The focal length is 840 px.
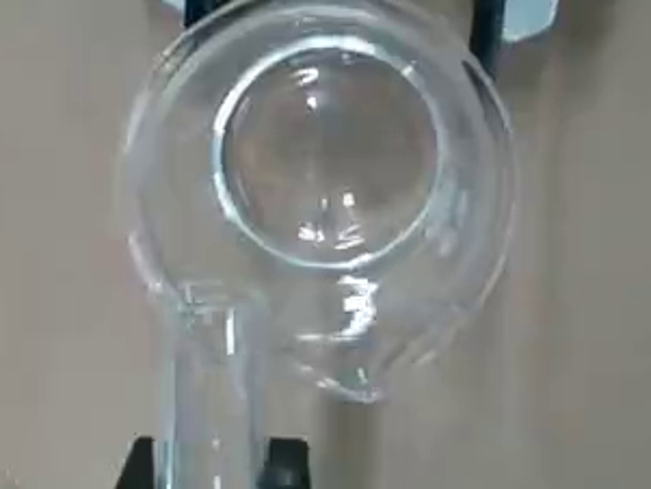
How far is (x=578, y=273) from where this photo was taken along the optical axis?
10.30 inches

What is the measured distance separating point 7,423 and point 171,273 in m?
0.107

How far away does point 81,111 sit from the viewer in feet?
0.841

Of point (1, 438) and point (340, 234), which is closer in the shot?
point (340, 234)

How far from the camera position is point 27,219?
10.34 inches

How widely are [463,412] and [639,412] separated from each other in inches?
2.11

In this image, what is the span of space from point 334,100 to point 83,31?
0.081m

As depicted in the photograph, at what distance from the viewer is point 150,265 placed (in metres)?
0.209

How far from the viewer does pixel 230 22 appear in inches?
7.05

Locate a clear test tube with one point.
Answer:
[215, 481]

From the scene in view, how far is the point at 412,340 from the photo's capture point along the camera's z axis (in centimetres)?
22.2

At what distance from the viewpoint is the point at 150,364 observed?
270mm

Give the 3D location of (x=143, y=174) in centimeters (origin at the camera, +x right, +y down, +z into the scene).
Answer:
(-4.4, -1.7, 20.0)

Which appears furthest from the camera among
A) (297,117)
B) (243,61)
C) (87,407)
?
(87,407)

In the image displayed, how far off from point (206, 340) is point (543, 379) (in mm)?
162

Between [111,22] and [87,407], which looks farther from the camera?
[87,407]

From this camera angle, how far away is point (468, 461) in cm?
27.3

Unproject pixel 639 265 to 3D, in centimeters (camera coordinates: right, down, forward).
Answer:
(9.4, 0.6, 26.1)
